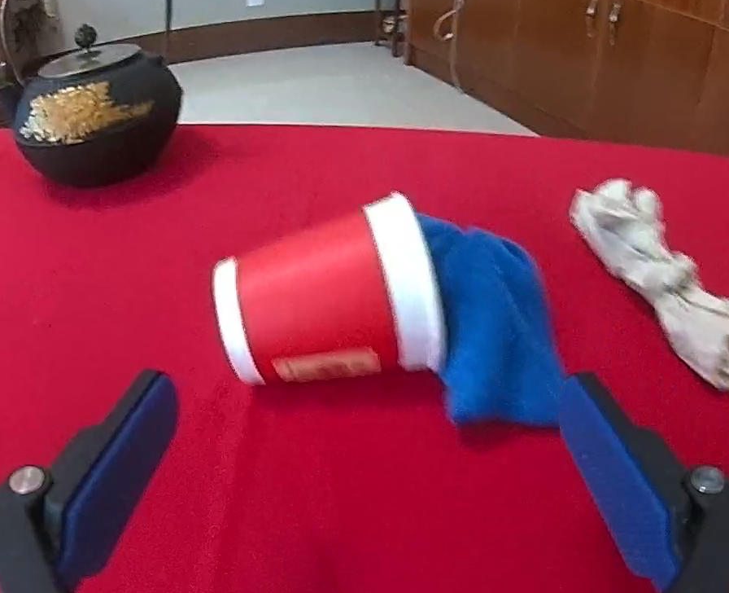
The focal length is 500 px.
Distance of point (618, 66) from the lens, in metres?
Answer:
1.161 m or so.
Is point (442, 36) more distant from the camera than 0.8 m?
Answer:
yes
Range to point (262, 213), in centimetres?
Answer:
Close to 32.0 cm.
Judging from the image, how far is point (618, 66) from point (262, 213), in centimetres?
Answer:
Straight line: 129.0 cm.
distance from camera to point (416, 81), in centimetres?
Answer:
Maybe 199.9 cm.
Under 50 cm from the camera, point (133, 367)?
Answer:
yes
